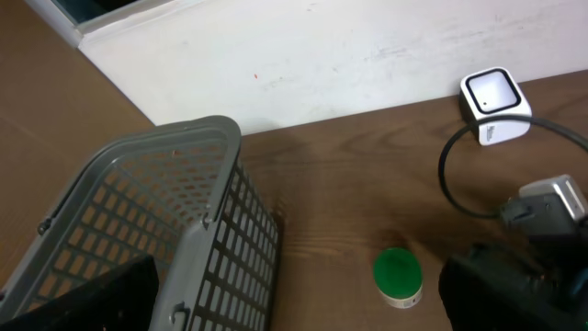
Measured from the camera, the farther of the point at (526, 96) and the point at (451, 250) is the point at (526, 96).
Comparing the point at (298, 204) and the point at (192, 155), the more distant object is the point at (298, 204).
Seen from the camera, the point at (525, 232) lies at a depth of 30.6 centimetres.
The camera depth at the point at (70, 42) is 63.9 centimetres.
The segment joining the point at (192, 155) and the point at (257, 256) has a length of 19.1 centimetres.
The estimated depth of the point at (257, 256) from the camera is 45.6 centimetres.
The distance from the point at (451, 250) to the point at (525, 232) is 18.7 centimetres.
